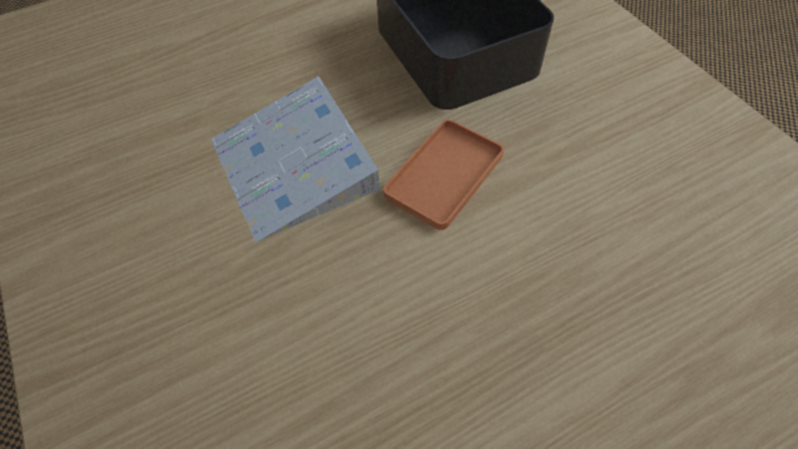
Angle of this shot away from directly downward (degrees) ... 33
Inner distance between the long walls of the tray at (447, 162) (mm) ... 65
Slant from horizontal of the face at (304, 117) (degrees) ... 14
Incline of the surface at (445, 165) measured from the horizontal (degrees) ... 0
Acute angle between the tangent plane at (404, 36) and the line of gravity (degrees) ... 0
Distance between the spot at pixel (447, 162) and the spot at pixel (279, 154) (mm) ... 160
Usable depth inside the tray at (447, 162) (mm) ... 8
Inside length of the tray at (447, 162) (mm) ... 107
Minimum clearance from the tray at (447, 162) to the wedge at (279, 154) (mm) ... 6
